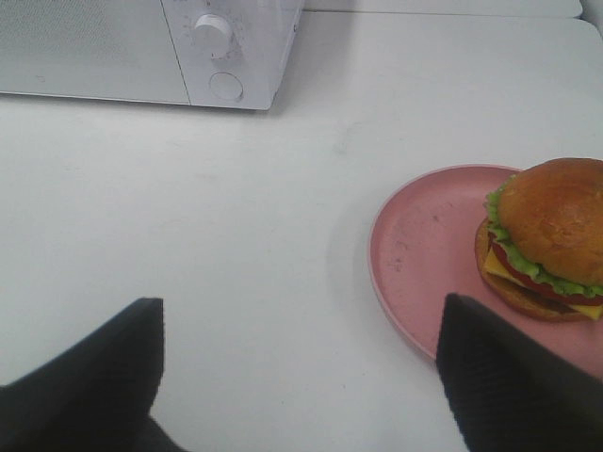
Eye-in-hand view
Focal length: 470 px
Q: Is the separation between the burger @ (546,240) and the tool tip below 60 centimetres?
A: yes
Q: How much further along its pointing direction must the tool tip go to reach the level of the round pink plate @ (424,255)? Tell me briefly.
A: 26.0 centimetres.
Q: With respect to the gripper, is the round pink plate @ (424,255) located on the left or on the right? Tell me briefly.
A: Right, judging by the image.
